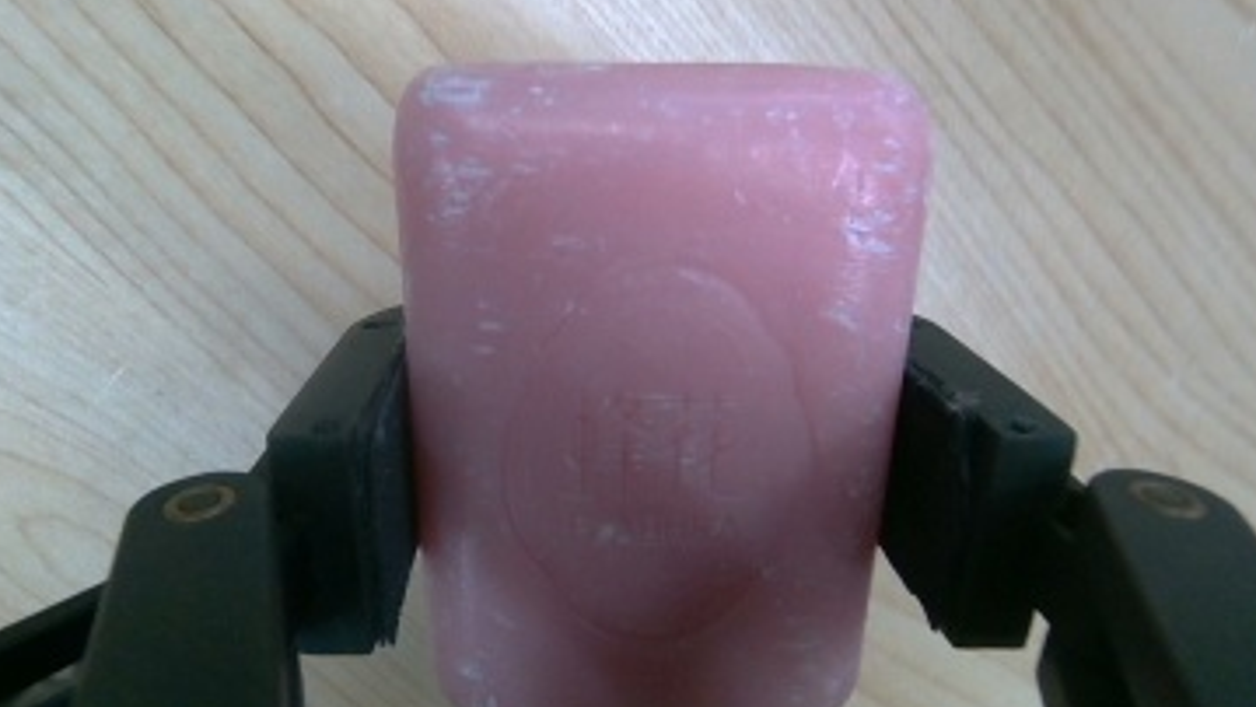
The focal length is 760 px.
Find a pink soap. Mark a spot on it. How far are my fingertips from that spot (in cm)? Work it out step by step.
Where the fingertips would meet: pixel (653, 379), depth ~ 11.2 cm
Pink soap: pixel (662, 211), depth ~ 6.3 cm
Forward = object depth - fingertip depth = 6.3 - 11.2 = -4.9 cm
Right of the fingertips ~ -0.3 cm
Down from the fingertips ~ -1.7 cm
Straight-line distance = sqrt(forward**2 + right**2 + down**2) = sqrt((-4.9)**2 + (-0.3)**2 + (-1.7)**2) = 5.2 cm
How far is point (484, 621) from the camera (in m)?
0.08
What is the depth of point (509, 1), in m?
0.12
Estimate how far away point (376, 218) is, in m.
0.13
